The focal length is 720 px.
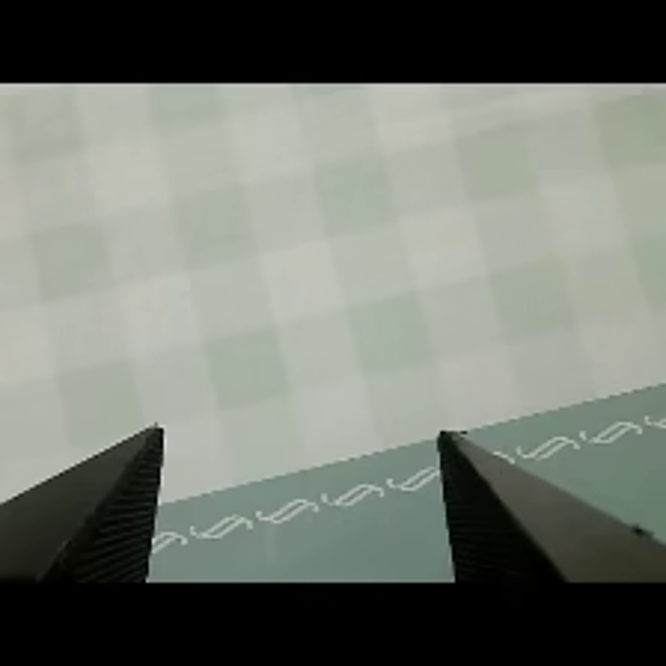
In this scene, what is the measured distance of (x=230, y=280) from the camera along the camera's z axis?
376 millimetres

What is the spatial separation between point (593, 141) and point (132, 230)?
0.25m

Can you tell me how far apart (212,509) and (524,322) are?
18.9 centimetres

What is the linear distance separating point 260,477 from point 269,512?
0.02m

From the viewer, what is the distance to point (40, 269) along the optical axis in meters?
0.38

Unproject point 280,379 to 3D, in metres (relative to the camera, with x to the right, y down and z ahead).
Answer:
(-0.015, 0.018, 0.372)

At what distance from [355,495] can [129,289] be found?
0.521ft

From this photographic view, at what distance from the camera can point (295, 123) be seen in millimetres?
385

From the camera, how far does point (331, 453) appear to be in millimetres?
368

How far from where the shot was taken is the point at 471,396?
1.221ft

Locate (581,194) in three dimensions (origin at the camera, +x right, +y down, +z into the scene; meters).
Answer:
(0.145, -0.081, 0.383)

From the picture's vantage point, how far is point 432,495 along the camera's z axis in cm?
36.7

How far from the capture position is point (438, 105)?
0.39m

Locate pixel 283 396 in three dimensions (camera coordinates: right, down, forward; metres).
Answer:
(-0.014, 0.027, 0.371)

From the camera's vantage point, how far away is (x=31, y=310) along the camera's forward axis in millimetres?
374

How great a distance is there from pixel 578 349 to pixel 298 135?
0.19m

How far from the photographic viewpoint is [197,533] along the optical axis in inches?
14.29

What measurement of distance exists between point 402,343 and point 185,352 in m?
0.11
